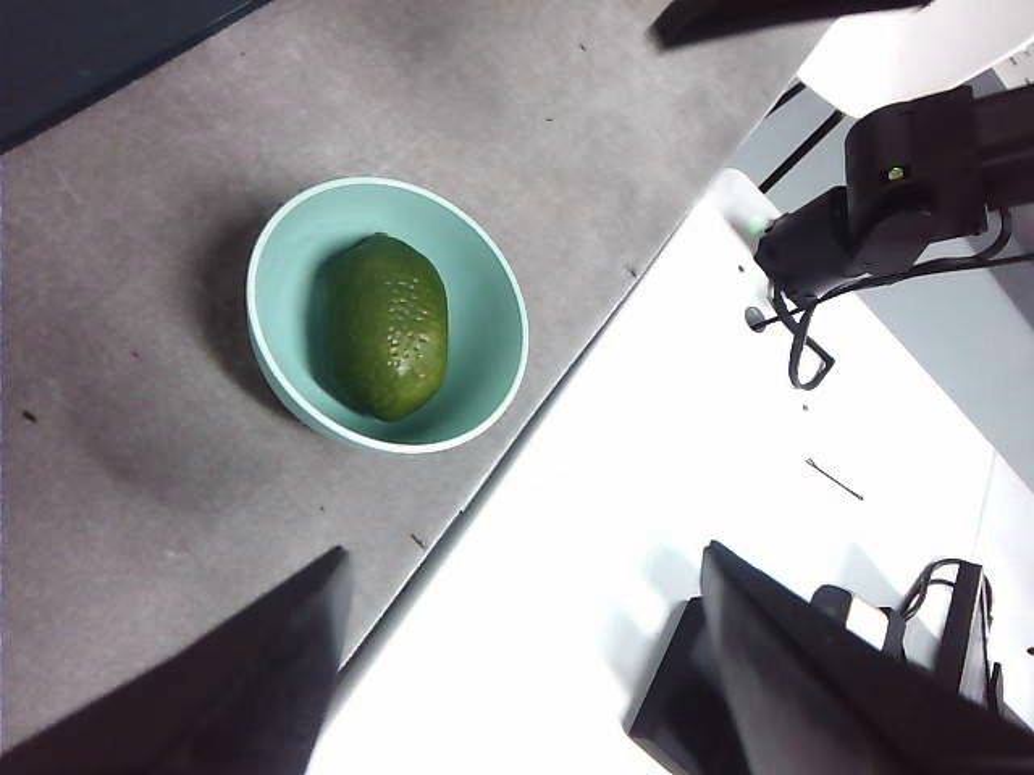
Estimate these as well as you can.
Question: What's the biggest dimension of the avocado?
Answer: approximately 0.084 m

Question: Grasp planning: width of the avocado?
Answer: approximately 0.048 m

Question: what is distance of the avocado to the camera
Answer: approximately 0.297 m

